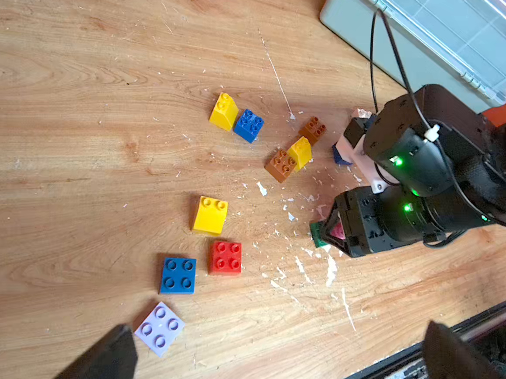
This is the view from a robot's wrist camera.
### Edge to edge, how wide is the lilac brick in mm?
33

